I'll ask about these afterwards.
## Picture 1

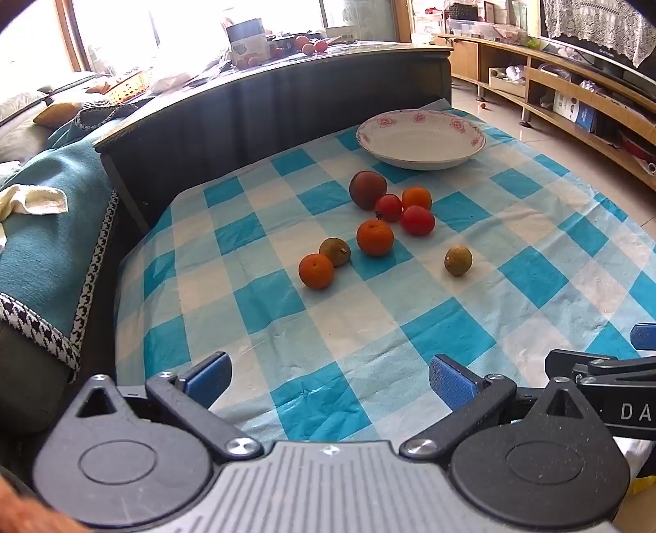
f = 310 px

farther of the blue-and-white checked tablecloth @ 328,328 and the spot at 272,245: spot at 272,245
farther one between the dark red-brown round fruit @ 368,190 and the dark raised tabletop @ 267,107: dark raised tabletop
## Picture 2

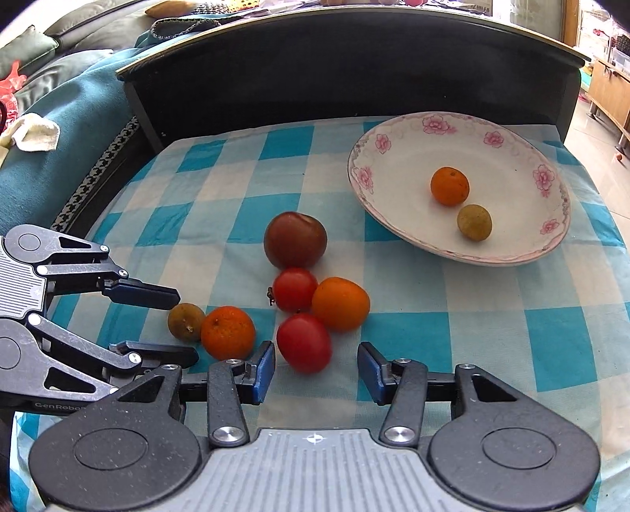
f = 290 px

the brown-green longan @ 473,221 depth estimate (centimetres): 17.1
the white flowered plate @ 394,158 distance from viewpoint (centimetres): 23.6
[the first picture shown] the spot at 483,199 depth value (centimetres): 31.4
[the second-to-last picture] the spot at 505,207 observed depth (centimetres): 30.1
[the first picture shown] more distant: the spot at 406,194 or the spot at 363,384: spot at 406,194
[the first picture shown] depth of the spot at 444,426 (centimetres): 6.7
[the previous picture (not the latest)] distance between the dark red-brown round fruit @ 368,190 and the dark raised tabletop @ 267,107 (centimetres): 23.9
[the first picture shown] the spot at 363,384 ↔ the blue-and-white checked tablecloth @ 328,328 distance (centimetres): 5.5
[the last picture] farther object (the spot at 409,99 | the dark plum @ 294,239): spot at 409,99
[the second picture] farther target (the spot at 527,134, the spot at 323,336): spot at 527,134
